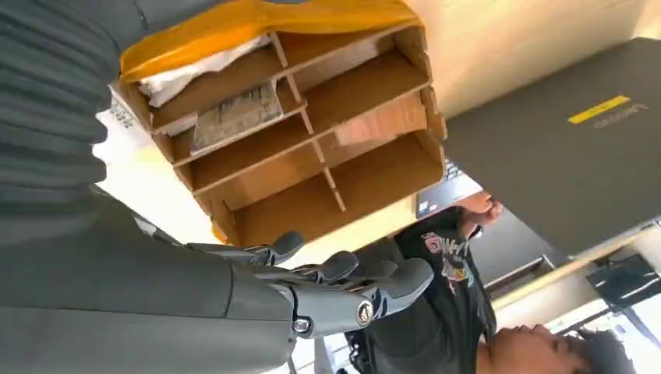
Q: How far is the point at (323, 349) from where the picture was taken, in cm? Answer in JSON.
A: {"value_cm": 352.3}
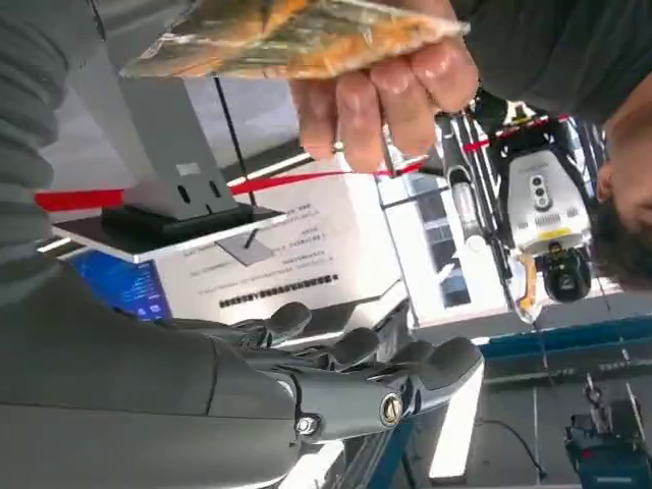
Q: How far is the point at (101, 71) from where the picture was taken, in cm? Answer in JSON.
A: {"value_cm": 107.4}
